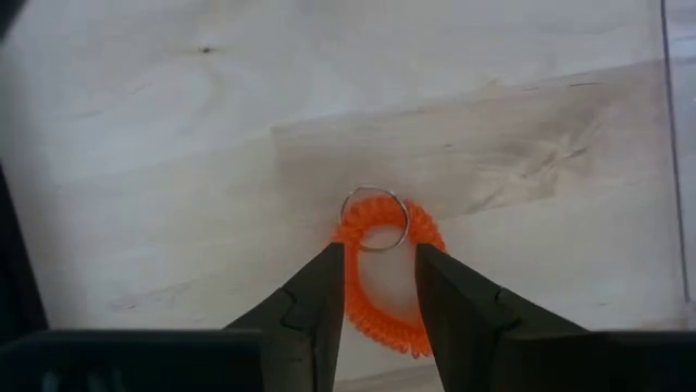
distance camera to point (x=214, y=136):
13 centimeters
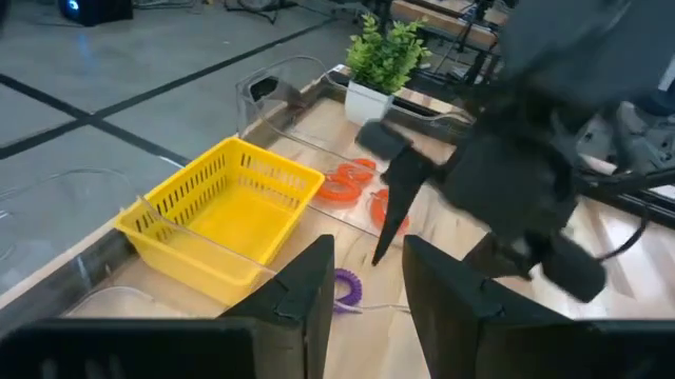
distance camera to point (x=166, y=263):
27 centimeters
